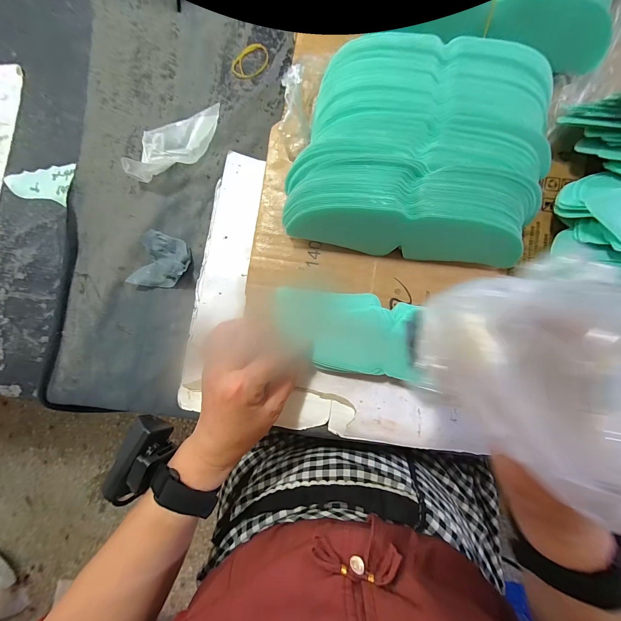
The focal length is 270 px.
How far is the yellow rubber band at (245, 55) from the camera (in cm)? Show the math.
Endpoints: (236, 77), (266, 47)
Physical size ≈ 5.1 cm
Size in the image = √((266 - 236)² + (77 - 47)²) = 42 px
Distance from the camera = focal length · physical size / size in the image = 270 · 5.1 / 42 = 32.8 cm
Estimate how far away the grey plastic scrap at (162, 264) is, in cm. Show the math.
Endpoints: (161, 232), (138, 287)
Physical size ≈ 6.7 cm
Size in the image = √((161 - 138)² + (287 - 232)²) = 60 px
Distance from the camera = focal length · physical size / size in the image = 270 · 6.7 / 60 = 30.1 cm
